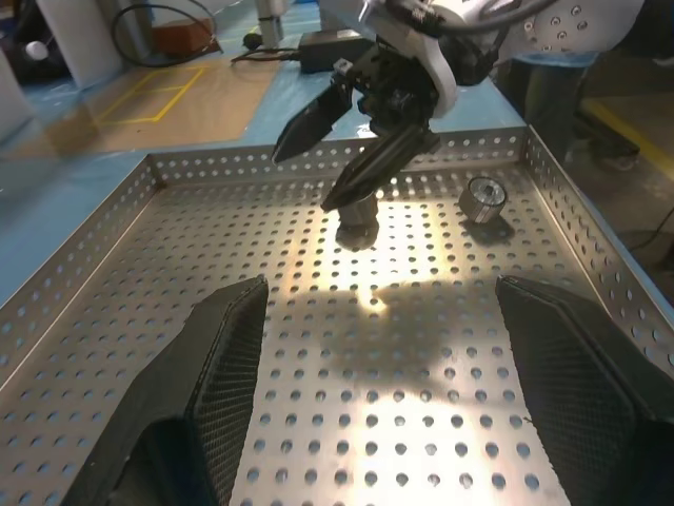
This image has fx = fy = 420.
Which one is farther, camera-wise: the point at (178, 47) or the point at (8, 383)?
the point at (178, 47)
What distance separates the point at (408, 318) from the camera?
approx. 27.0 cm
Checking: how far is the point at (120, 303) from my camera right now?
approx. 31.8 cm
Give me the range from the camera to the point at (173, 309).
approx. 30.8 cm
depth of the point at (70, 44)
approx. 76.3 cm
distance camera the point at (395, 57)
approx. 25.5 cm
